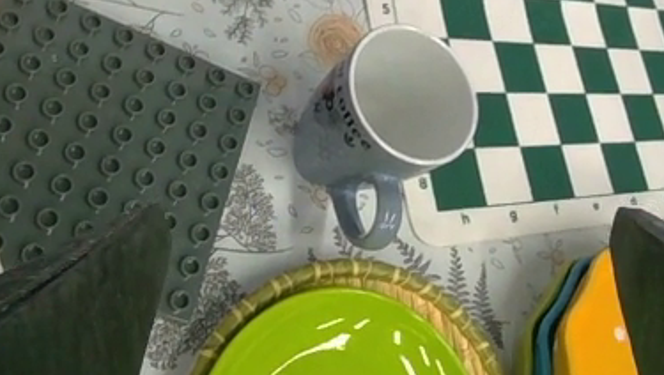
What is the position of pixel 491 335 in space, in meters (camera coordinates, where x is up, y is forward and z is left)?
(-0.082, 0.429, -0.090)

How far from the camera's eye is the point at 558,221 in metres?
0.475

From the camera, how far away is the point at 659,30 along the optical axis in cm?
58.2

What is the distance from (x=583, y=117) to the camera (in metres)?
0.514

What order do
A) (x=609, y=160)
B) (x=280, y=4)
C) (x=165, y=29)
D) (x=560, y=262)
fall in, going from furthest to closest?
(x=609, y=160) > (x=560, y=262) > (x=280, y=4) > (x=165, y=29)

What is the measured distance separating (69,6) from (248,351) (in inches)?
7.11

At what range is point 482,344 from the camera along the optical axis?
396 millimetres

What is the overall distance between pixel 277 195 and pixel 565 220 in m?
0.196

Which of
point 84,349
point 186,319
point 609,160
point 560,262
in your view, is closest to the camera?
point 84,349

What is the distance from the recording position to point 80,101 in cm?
35.3

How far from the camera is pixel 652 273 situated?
12.2cm

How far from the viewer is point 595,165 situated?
504 millimetres

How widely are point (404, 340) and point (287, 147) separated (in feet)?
0.379

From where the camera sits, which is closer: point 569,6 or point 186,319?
point 186,319

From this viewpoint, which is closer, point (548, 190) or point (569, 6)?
point (548, 190)

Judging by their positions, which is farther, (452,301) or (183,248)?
(452,301)

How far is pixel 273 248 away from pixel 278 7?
0.452 ft

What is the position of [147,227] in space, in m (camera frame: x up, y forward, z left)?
(-0.007, 0.144, 0.033)

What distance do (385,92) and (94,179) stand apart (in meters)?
0.147

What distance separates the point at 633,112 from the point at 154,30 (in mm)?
344

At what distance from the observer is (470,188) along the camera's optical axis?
45.1cm

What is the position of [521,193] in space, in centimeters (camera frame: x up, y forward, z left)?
(-0.4, 46.8, -11.8)

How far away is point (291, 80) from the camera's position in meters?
0.417
